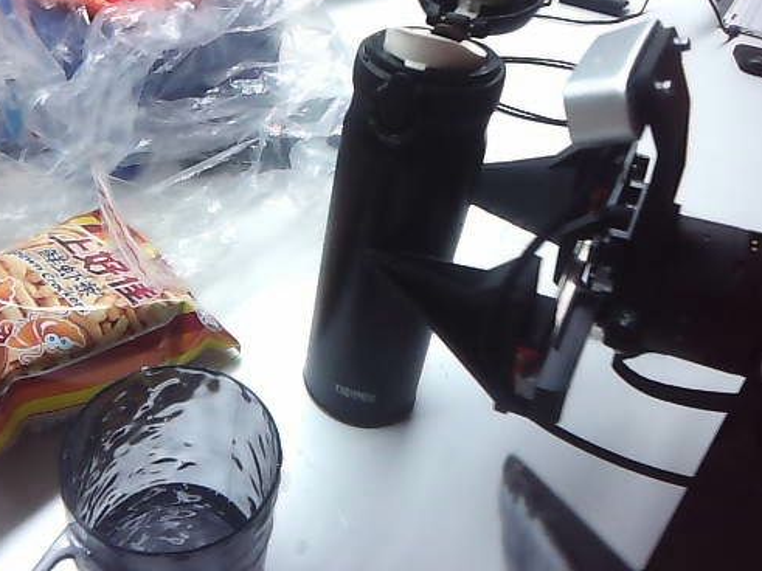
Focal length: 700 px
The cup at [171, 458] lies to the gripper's left.
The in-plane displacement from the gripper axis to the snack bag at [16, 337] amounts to 0.12 metres to the left and 0.13 metres down.
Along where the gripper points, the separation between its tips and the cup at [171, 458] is 0.15 metres.
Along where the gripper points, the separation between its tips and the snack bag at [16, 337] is 0.19 metres.
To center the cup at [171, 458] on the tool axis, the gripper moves 0.04 metres to the left and 0.16 metres down.
